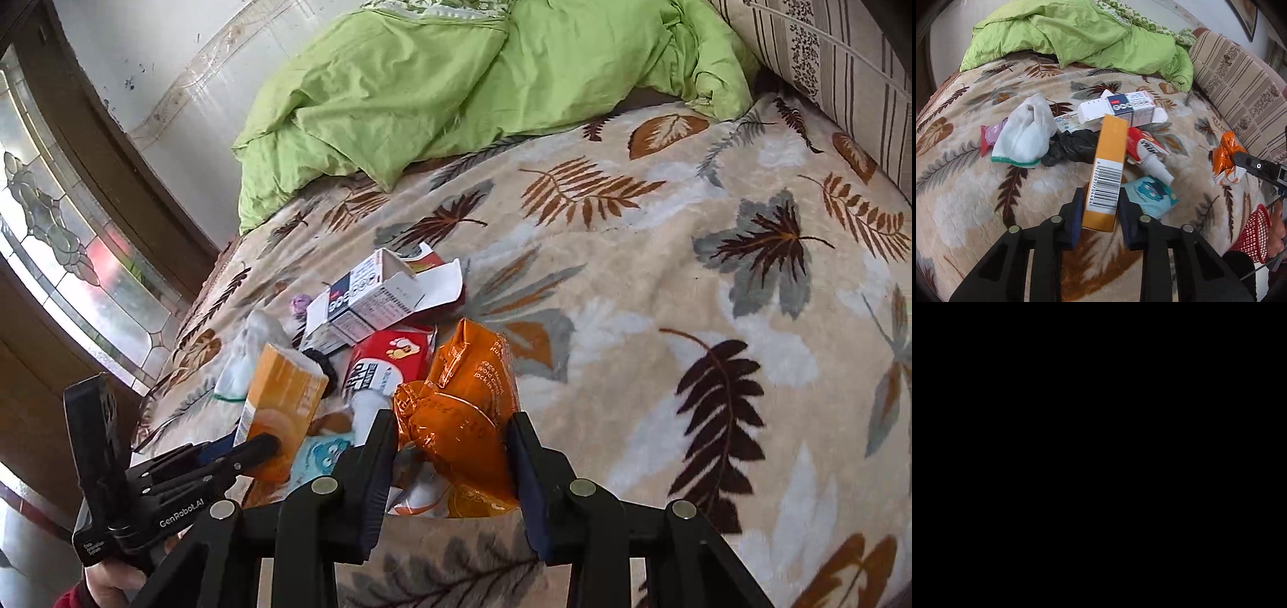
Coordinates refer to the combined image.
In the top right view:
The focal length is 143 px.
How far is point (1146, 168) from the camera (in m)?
0.175
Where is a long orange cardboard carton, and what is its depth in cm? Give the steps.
Position in the image: (1107, 167)
Endpoints: (1092, 170), (1121, 175)
Size in pixels = √((1121 - 1092)² + (175 - 170)²) = 29 px
Actual size ≈ 2.4 cm
Depth = focal length × actual size / size in pixels = 143 × 2.4 / 29 = 11.8 cm
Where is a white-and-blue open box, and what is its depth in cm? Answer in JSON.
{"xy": [1125, 109], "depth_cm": 18.7}
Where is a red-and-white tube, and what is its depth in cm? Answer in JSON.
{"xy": [1146, 146], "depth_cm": 18.2}
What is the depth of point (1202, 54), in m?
0.456
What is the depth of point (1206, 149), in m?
0.289
